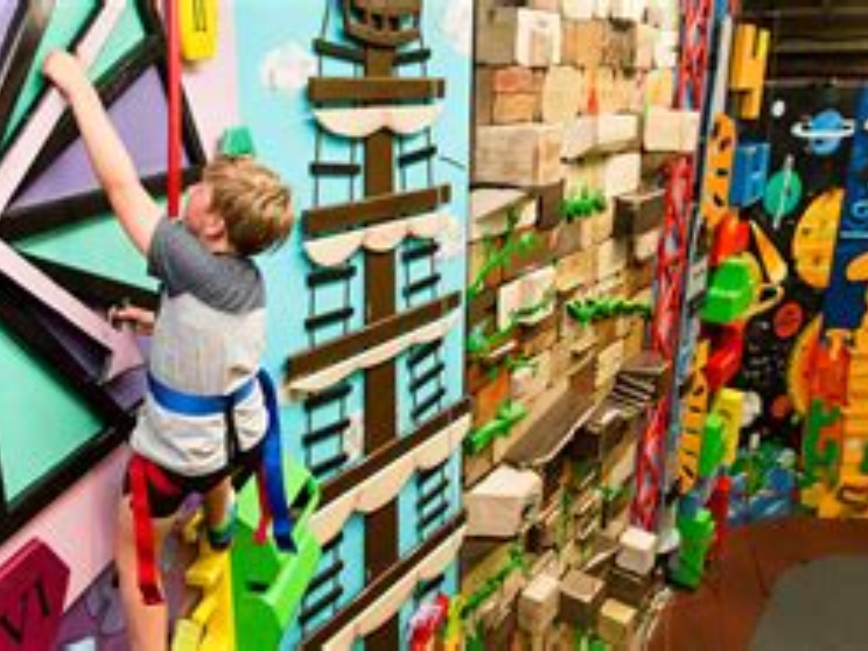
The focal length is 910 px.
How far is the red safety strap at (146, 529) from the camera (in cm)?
97.6
